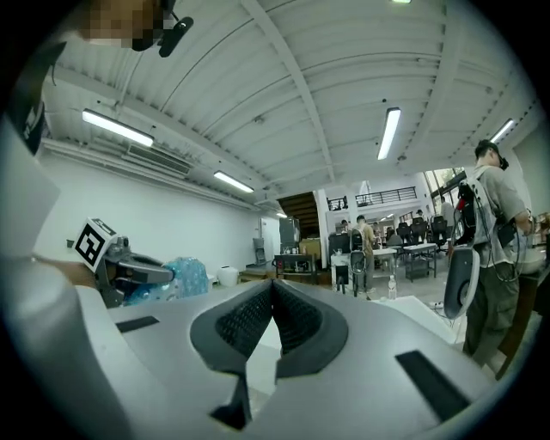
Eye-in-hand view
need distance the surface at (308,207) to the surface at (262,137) Roughly 314.6 centimeters.
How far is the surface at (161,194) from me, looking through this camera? It's 243.4 centimeters away.
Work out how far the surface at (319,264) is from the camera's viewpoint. 345.8 centimeters, roughly.
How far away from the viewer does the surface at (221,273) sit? I'd say 329.2 centimeters.
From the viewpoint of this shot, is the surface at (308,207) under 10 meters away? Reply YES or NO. YES.
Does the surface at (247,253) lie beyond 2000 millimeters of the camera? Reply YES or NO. YES.
